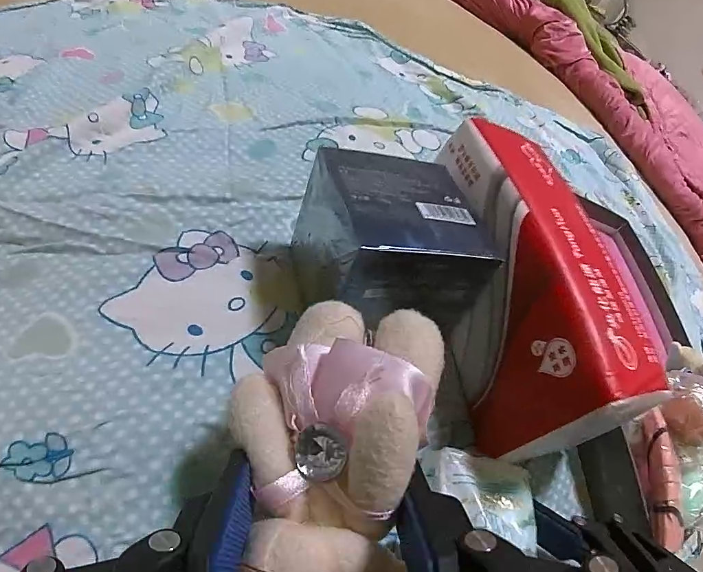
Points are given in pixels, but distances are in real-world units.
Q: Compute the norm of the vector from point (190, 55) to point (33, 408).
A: 31.1 cm
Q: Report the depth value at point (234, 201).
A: 23.4 cm
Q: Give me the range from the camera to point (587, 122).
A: 73.7 cm
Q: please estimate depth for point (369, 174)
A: 19.3 cm
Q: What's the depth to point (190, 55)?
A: 31.0 cm
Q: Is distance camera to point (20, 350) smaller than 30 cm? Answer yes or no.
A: yes
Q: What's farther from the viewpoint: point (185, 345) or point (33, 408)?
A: point (185, 345)
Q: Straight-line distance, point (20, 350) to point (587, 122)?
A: 94.7 cm
